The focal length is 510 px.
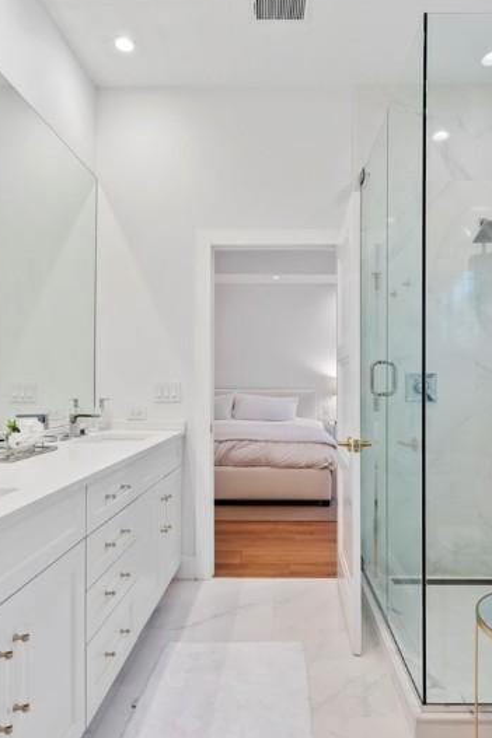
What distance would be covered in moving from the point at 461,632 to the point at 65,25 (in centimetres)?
328

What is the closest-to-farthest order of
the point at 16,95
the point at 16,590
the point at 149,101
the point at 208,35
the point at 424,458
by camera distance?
the point at 16,590, the point at 424,458, the point at 16,95, the point at 208,35, the point at 149,101

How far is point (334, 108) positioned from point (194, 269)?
1.25 meters

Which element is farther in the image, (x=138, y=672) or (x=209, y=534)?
(x=209, y=534)

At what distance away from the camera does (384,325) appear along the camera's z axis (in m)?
2.41

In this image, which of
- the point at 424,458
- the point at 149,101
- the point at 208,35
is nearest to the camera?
the point at 424,458

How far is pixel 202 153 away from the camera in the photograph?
10.1 ft

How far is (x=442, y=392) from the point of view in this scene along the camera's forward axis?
94.9 inches

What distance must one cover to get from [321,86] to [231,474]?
3057mm

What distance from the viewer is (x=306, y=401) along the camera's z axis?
681 cm

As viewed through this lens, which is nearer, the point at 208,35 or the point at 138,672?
the point at 138,672

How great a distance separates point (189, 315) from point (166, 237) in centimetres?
49

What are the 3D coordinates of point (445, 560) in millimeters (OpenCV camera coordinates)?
(946, 912, 2370)

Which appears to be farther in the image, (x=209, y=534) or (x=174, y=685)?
(x=209, y=534)

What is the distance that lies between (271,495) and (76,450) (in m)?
2.65

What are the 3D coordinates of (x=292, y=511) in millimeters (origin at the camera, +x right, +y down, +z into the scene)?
(412, 1256, 4457)

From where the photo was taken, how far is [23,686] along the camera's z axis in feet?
3.74

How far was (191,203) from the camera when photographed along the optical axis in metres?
3.09

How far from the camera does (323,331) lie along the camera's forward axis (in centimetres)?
686

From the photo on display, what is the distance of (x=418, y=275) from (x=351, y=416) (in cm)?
76

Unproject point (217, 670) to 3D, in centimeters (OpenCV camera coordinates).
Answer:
(-11, 121, 204)

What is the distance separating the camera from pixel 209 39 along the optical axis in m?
2.65

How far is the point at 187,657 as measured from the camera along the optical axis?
84.1 inches
